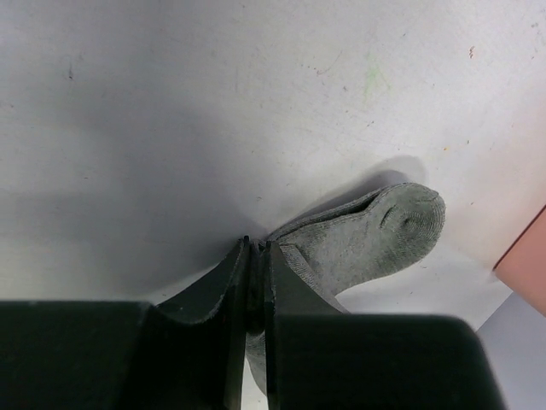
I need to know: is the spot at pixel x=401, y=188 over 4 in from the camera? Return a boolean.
True

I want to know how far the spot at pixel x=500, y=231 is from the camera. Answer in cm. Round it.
About 36 cm.

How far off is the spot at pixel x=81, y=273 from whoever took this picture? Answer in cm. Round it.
About 12 cm.

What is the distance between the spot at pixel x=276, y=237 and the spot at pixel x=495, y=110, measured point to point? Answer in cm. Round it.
About 16 cm.

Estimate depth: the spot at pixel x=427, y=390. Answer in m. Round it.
About 0.03 m.

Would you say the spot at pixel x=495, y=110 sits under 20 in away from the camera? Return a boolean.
True

